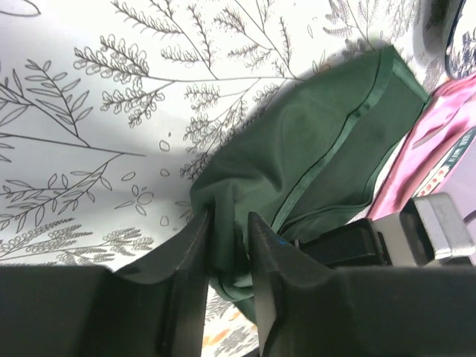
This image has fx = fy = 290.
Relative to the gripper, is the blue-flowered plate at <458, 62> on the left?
No

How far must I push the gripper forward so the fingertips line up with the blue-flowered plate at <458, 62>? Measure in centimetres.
16.7 centimetres ahead.

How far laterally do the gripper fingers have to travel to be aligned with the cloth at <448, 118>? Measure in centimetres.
30.8 centimetres right or so.

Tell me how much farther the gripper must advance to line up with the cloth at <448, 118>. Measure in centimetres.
25.1 centimetres.

